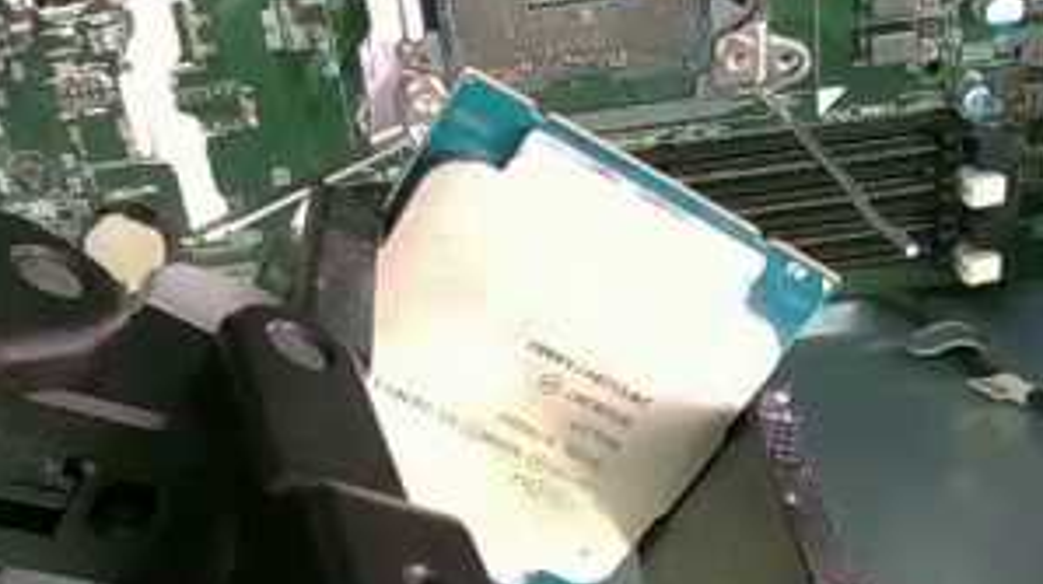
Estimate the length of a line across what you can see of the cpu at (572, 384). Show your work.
Real size ≈ 4.2 cm
Edge pixels: (383, 244), (695, 475)
Size in the image = √((695 - 383)² + (475 - 244)²) = 388 px
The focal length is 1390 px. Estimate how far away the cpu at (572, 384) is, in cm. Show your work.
Depth = focal length · real size / size in the image = 1390 · 4.2 / 388 = 15.0 cm
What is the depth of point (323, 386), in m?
0.107
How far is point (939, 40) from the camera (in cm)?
30.6
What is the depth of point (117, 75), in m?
0.317
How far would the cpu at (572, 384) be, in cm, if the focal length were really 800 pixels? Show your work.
Depth = focal length · real size / size in the image = 800 · 4.2 / 388 = 8.7 cm
